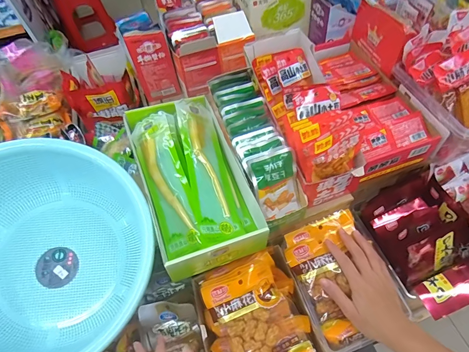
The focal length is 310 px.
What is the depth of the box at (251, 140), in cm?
48.3
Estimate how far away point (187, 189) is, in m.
0.461
